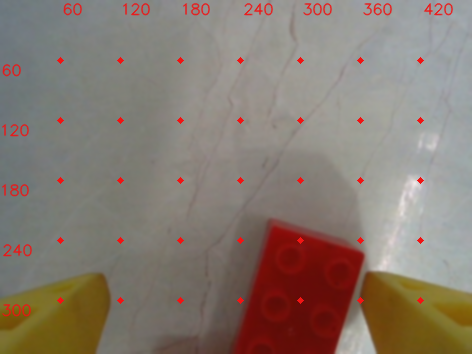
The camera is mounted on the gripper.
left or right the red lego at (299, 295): right
